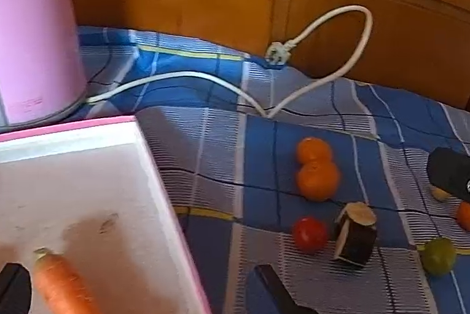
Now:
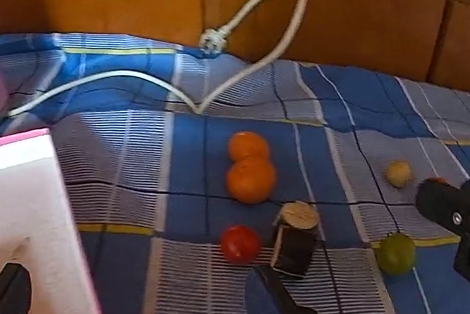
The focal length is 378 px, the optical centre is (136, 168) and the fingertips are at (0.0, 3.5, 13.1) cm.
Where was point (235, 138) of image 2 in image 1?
[303, 143]
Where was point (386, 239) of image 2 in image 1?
[430, 242]
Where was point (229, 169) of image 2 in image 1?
[299, 169]
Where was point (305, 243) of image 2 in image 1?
[368, 237]
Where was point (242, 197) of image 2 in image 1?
[310, 195]
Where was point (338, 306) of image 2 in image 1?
[390, 296]
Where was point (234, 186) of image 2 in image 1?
[304, 184]
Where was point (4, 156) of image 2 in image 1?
[90, 137]
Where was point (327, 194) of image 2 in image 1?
[380, 200]
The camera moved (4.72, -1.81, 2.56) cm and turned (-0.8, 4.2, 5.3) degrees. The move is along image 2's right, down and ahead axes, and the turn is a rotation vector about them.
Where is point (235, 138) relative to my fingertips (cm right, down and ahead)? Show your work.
Same point in image 1: (303, 143)
Lens distortion: too large to triangulate
Estimated depth ≈ 33.4 cm
Right of the camera ≈ 9.0 cm
Down from the camera ≈ -2.7 cm
Offset = (right, down, depth) - fingertips = (9.0, -2.7, 33.4) - (0.0, 3.5, 13.1) = (9.0, -6.2, 20.3) cm
Would closing now pinch that exact spot? no
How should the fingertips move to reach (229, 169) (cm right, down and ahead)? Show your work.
Same point in image 1: (299, 169)
Lens distortion: too large to triangulate
Estimated depth ≈ 33.9 cm
Right of the camera ≈ 8.5 cm
Down from the camera ≈ 0.1 cm
Offset = (right, down, depth) - fingertips = (8.5, 0.1, 33.9) - (0.0, 3.5, 13.1) = (8.5, -3.4, 20.8) cm
Would closing now pinch that exact spot? no
